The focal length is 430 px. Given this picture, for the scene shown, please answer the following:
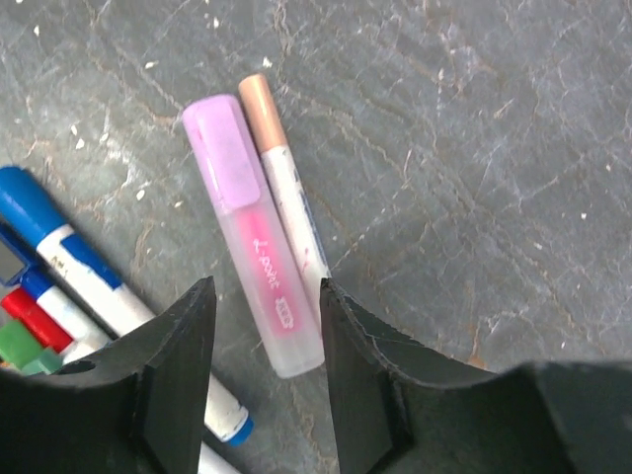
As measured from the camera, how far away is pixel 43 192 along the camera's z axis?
161 millimetres

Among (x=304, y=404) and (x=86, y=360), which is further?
(x=304, y=404)

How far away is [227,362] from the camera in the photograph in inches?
7.15

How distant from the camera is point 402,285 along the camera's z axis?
0.198m

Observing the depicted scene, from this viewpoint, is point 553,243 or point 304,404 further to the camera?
point 553,243

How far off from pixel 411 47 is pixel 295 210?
0.090 metres

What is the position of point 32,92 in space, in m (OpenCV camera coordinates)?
(-0.113, -0.058, 0.159)

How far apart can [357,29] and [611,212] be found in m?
0.150

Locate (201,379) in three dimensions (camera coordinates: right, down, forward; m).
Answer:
(-0.030, 0.037, 0.108)

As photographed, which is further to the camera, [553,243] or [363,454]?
[553,243]

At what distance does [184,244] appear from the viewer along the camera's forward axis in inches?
6.89

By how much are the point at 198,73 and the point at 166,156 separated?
1.46 inches

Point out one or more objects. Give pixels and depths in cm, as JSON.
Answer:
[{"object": "lilac cap", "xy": [219, 148], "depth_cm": 16.0}, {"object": "pink highlighter", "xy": [261, 257], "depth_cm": 16.8}, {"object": "tan cap", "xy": [261, 103], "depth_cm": 17.1}]

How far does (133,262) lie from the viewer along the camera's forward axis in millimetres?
171

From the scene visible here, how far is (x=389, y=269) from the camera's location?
19.6cm

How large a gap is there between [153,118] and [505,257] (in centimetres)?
16.9

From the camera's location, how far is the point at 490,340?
20.9cm

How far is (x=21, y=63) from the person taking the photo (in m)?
0.158
